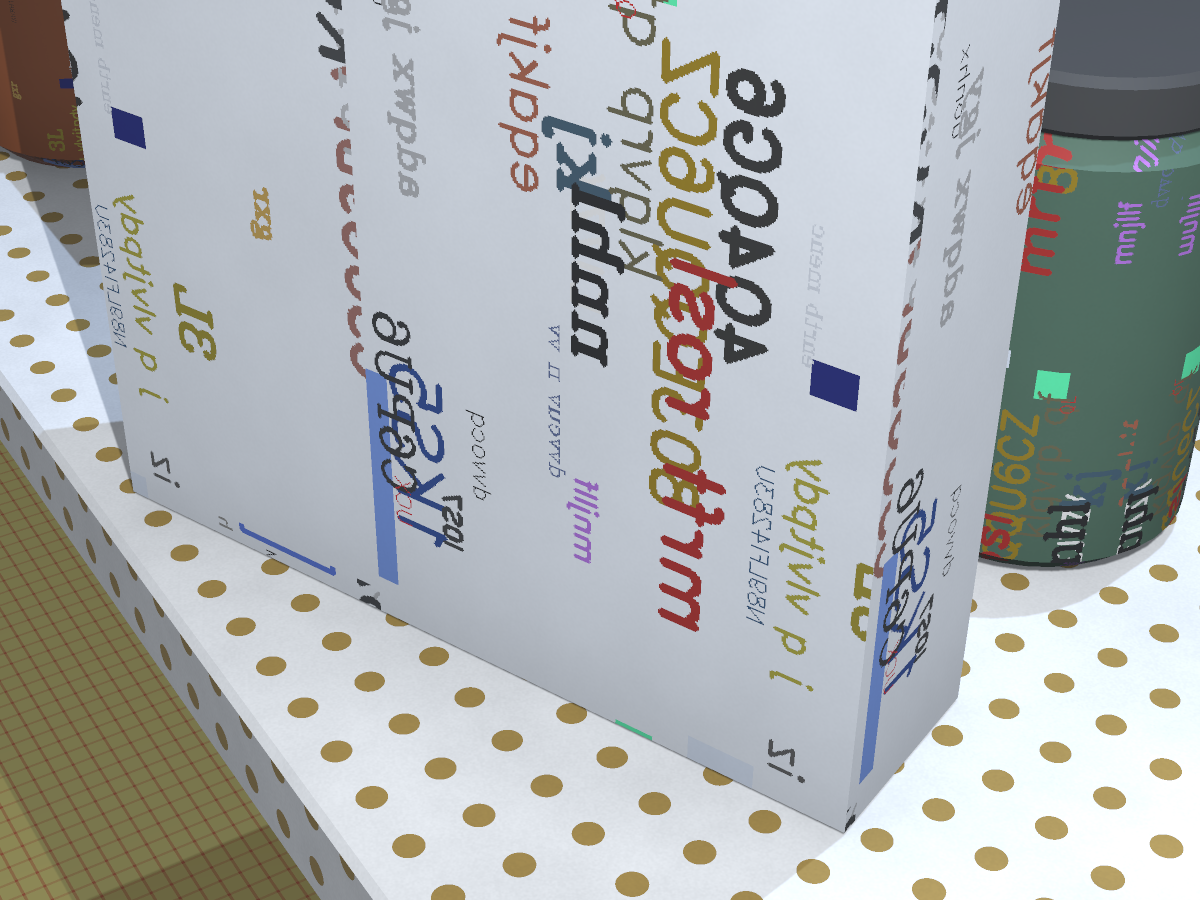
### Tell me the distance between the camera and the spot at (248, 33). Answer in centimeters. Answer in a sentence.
I'd estimate 43.0 cm.

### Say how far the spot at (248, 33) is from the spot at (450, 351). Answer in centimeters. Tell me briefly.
approx 7.9 cm

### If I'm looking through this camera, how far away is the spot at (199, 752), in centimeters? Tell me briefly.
About 141.3 cm from the camera.

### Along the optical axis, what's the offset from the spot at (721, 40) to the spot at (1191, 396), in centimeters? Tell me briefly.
Around 13.8 cm deeper.

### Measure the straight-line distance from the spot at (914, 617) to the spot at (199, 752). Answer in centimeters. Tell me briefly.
105.7 cm or so.

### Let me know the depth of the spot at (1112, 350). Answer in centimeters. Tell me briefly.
Somewhere near 47.4 cm.

